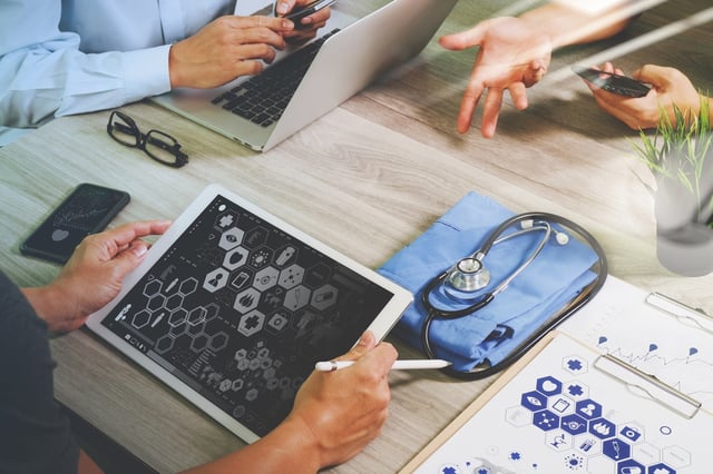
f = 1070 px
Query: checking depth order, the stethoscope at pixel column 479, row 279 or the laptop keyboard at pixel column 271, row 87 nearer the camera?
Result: stethoscope
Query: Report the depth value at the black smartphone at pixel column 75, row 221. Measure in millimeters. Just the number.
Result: 1221
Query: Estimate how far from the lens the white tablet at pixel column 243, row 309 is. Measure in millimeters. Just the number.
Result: 1101
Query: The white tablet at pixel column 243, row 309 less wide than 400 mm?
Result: Yes
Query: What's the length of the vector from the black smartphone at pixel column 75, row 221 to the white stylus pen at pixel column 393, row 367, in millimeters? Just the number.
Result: 427
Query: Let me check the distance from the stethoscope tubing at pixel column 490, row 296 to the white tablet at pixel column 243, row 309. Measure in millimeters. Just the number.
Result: 253
